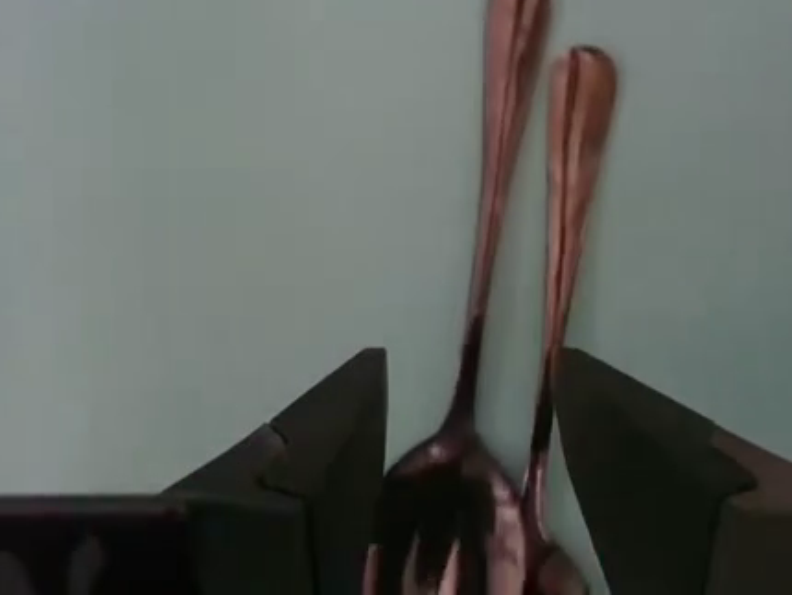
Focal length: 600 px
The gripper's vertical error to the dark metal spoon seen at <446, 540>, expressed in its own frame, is 5.7 centimeters down.
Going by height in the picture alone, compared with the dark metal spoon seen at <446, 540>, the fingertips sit higher.
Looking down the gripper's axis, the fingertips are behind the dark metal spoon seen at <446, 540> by 1.8 centimeters.
